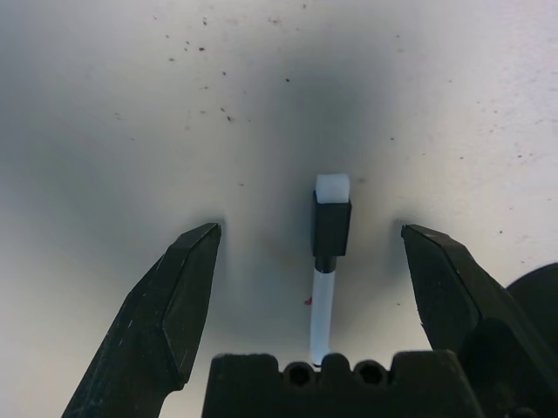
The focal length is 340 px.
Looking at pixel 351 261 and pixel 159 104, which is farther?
pixel 351 261

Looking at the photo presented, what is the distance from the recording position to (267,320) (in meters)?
0.162

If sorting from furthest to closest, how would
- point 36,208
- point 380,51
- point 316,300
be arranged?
point 316,300 → point 36,208 → point 380,51

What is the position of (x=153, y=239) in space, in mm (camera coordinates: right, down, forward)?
(-47, 12, 132)

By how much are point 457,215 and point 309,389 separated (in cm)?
10.0

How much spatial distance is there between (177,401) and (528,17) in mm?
237

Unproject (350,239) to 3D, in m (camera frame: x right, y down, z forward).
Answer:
(0.029, 0.013, 0.135)

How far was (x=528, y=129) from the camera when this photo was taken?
0.111m

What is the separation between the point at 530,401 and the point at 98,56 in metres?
0.129

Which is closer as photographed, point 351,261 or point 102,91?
point 102,91

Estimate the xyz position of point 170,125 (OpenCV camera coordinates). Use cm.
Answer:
(-3.3, -2.5, 10.7)

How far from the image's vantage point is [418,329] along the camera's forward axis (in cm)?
16.9

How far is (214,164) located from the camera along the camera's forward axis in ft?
0.376

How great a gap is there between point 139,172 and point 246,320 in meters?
0.085

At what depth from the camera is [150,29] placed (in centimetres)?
9.1

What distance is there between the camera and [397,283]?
0.491 ft

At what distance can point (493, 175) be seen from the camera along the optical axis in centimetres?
12.0

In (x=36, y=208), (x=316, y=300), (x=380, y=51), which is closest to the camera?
(x=380, y=51)

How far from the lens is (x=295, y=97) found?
0.103 metres

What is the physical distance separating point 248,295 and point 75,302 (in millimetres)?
77

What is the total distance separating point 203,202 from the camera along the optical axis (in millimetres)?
123

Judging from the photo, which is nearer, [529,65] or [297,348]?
[529,65]

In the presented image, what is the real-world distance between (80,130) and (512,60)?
0.131m
